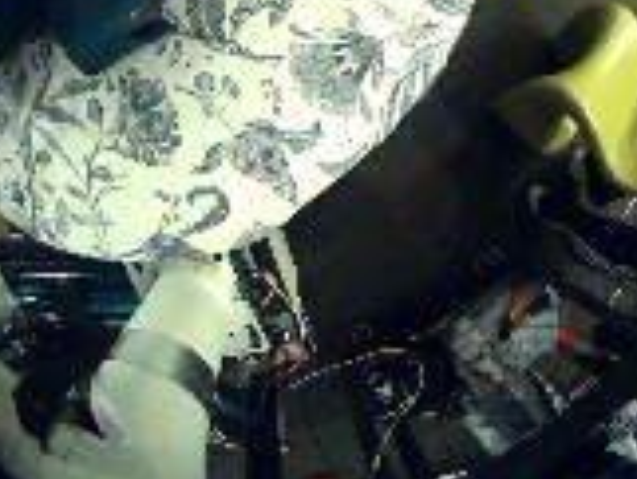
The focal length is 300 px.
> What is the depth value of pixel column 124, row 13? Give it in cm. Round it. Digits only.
14
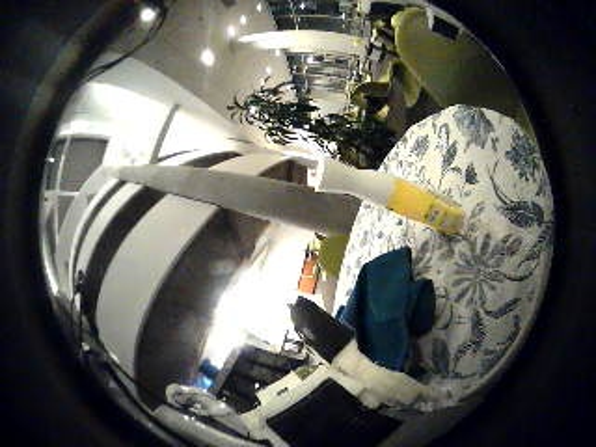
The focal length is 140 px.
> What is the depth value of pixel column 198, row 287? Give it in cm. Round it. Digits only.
186
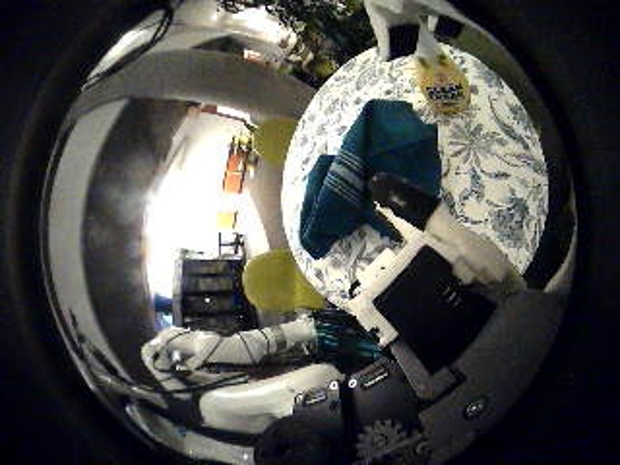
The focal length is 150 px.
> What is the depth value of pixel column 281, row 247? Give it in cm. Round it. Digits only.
243
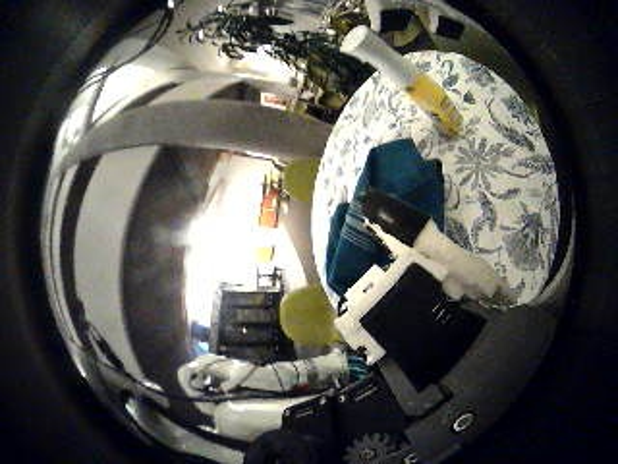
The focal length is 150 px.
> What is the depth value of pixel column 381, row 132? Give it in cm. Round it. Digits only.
37
